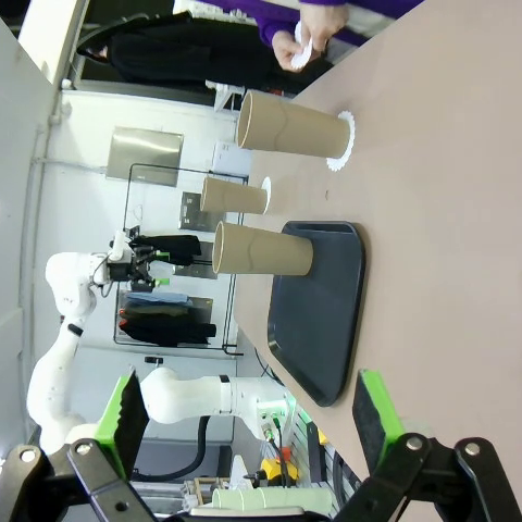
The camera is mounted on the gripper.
The width across the cups at x=293, y=124 works out to seven centimetres.
